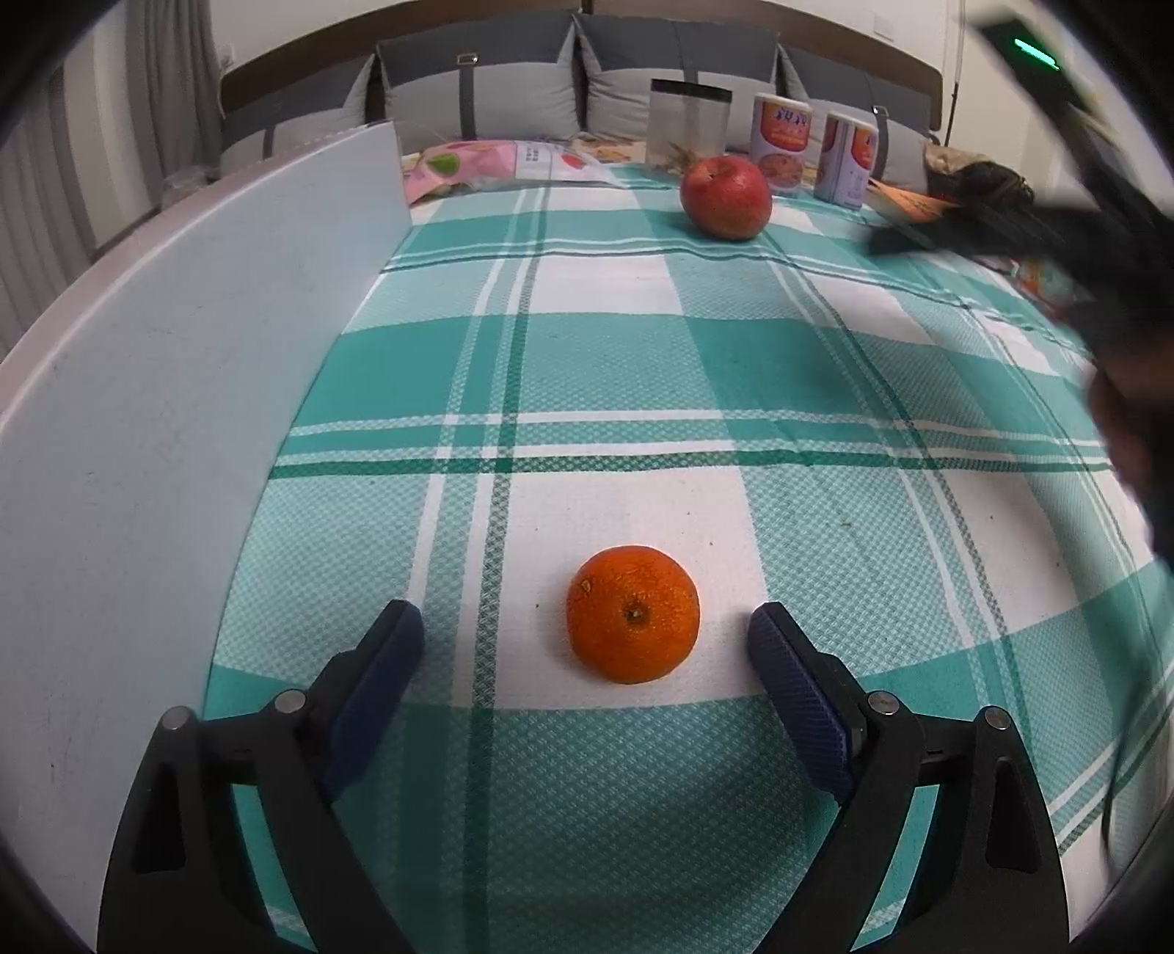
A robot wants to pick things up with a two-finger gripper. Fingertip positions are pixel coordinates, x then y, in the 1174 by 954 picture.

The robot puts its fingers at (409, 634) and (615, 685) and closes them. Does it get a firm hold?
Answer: No

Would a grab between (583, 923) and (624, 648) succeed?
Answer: No

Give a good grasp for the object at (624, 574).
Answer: [[528, 601], [734, 644]]

